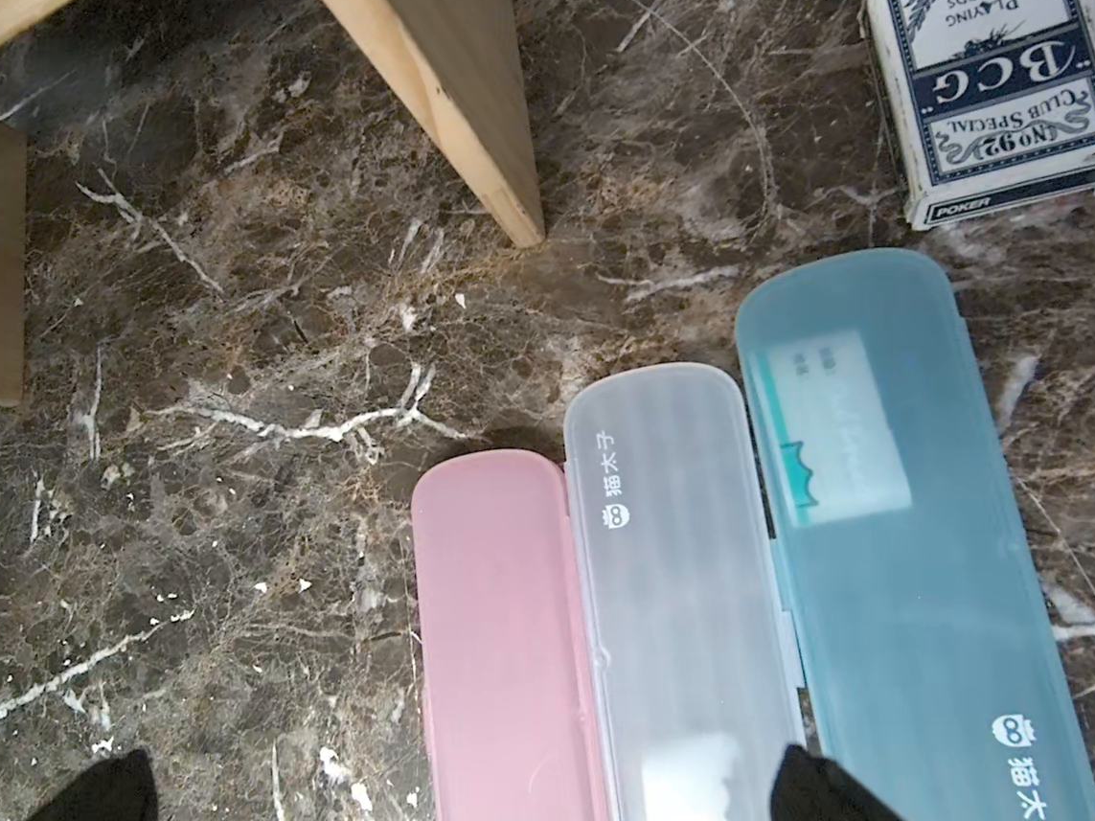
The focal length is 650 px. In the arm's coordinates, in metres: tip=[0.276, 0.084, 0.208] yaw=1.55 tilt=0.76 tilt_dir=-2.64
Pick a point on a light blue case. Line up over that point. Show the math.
Light blue case: pixel (939, 693)
Going straight down, the gripper lands at: (655, 632)
Error right in the image ≈ 0.093 m
Error up in the image ≈ -0.012 m
Image right, in the arm's axes = (cos(yaw), sin(yaw)) = (cos(1.55), sin(1.55)) = (0.021, 1.000)
Image up, in the arm's axes = (-sin(yaw), cos(yaw)) = (-1.000, 0.021)
Move = error right × image right + error up × image up = 0.093 × (0.021, 1.000) + (-0.012) × (-1.000, 0.021) = (0.014, 0.093) m
Goal = tip + move = (0.276, 0.084) + (0.014, 0.093) = (0.290, 0.177) m
Length of the move = √(0.014² + 0.093²) = 0.094 m
Lined up already (within 0.02 m)? 0.094 ≥ 0.02, so no
